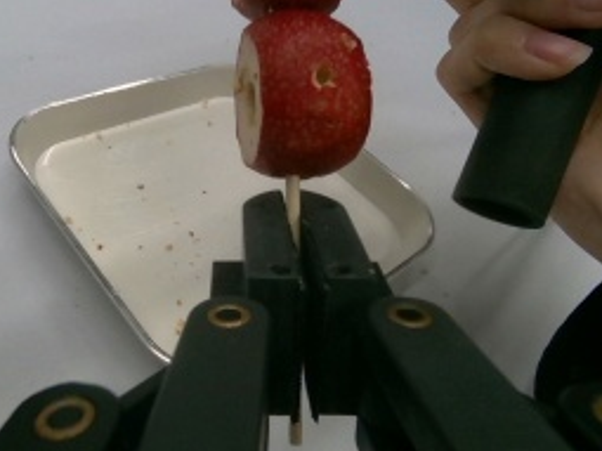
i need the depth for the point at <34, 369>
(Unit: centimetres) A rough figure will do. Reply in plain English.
The point at <34, 369> appears at a camera distance of 16 cm.

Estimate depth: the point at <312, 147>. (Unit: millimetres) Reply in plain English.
The point at <312, 147> appears at a camera distance of 86 mm.

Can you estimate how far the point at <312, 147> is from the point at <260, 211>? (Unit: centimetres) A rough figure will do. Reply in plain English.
Straight-line distance, the point at <260, 211> to the point at <312, 147>: 2 cm.

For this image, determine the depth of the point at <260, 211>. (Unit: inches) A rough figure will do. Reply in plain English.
Seen from the camera, the point at <260, 211> lies at a depth of 4 in.

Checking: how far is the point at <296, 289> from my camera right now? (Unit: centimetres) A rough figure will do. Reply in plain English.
Seen from the camera, the point at <296, 289> lies at a depth of 8 cm.

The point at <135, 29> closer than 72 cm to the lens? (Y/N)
Y

